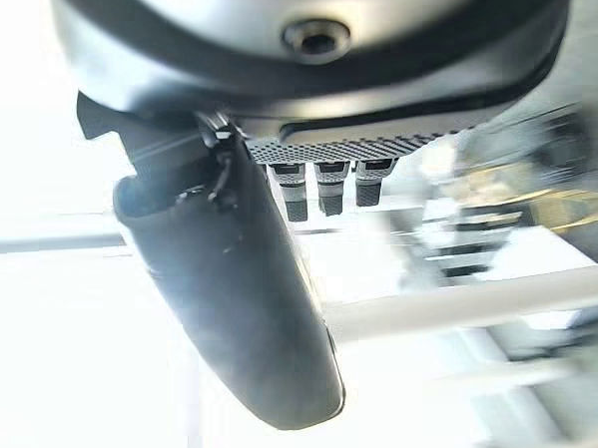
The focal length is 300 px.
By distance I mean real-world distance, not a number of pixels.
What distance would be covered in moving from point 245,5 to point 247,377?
90 mm

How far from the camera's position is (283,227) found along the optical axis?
8.1 cm

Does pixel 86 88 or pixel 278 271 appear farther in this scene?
pixel 278 271

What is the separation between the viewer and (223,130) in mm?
62

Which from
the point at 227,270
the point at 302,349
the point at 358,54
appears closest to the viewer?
the point at 358,54

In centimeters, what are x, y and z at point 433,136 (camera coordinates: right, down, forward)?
(3.1, -2.0, 7.2)

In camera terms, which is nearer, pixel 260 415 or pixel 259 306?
pixel 259 306

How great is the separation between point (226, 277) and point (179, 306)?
1.3 centimetres

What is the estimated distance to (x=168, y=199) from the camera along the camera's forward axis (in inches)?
2.40

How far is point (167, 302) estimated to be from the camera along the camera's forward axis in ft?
0.232

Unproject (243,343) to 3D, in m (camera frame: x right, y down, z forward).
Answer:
(-0.015, 0.032, 0.078)

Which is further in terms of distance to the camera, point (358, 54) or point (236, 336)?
point (236, 336)

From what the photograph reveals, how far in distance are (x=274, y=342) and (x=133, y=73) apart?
0.233 ft

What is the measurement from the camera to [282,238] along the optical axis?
0.259 ft

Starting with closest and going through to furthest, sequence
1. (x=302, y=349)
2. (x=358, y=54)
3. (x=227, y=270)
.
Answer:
1. (x=358, y=54)
2. (x=227, y=270)
3. (x=302, y=349)

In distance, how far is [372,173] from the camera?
0.125 meters

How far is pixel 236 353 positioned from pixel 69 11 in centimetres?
7.7

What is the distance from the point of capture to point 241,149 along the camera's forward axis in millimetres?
66

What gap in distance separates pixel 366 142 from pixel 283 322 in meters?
0.053

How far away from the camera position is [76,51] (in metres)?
0.048

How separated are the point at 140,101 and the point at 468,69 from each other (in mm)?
56

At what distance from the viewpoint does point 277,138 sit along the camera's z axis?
0.230ft

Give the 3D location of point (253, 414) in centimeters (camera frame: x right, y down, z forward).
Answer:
(-1.6, 6.7, 10.3)
